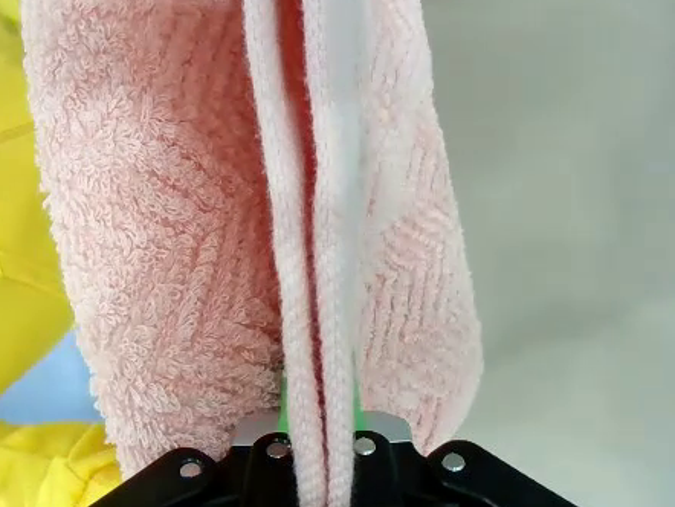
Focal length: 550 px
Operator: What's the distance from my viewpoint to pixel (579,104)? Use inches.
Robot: Approximately 17.6 inches.
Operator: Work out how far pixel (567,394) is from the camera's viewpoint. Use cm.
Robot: It's roughly 51.9 centimetres from the lens.
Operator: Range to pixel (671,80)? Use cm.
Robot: The camera is 41.6 centimetres from pixel (671,80).
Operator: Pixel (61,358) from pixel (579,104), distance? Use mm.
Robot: ~2004 millimetres
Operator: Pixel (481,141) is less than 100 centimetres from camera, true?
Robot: yes
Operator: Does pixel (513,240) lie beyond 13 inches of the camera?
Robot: yes
